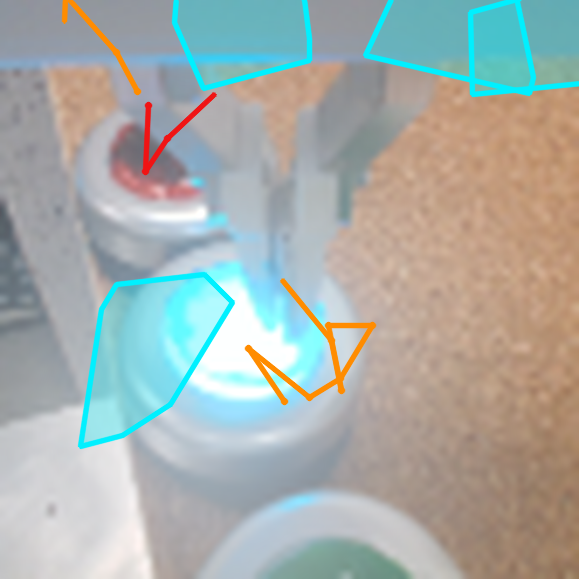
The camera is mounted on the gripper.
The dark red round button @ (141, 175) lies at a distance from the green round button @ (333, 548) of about 5.1 inches.
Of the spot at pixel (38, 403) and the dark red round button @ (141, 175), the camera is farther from the spot at pixel (38, 403).
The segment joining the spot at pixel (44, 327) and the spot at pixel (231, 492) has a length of 58.0 inches.
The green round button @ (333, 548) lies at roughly 6.4 inches from the camera.
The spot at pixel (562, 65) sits 12.7 inches from the camera.
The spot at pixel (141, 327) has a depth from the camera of 7.7 inches.
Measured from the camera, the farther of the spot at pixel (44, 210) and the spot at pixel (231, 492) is the spot at pixel (44, 210).
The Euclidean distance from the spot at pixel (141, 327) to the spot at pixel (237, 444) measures 1.6 inches.
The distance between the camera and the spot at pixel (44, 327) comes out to 62.1 inches.
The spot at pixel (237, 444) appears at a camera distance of 7.3 inches.
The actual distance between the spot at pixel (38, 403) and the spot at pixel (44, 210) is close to 22.1 inches.
